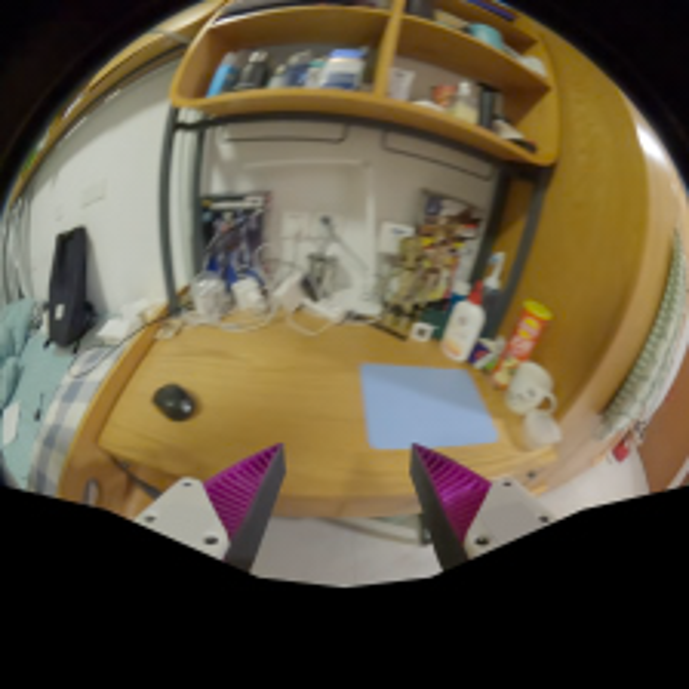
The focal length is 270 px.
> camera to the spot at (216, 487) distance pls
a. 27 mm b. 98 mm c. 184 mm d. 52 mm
b
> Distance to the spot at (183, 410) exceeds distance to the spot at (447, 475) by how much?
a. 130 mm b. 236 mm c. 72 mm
b
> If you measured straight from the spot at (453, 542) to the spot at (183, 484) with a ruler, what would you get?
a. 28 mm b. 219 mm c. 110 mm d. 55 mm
c
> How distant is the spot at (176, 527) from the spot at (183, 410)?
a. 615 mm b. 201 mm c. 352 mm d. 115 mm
c
